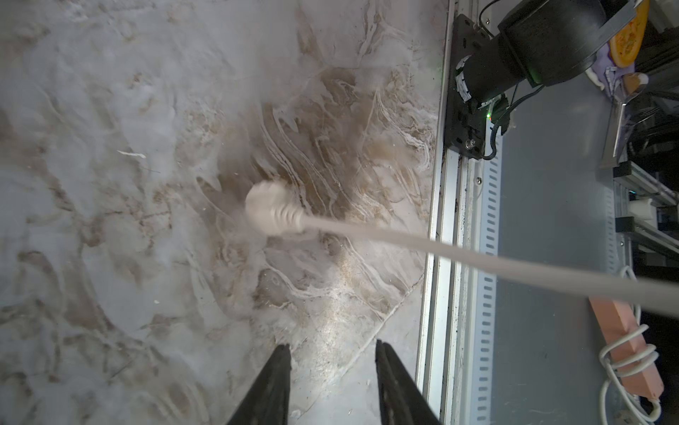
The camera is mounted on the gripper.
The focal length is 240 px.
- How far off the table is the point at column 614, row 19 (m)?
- 0.152 m
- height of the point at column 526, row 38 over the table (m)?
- 0.101 m
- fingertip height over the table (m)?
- 0.139 m
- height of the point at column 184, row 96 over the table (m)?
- 0.000 m
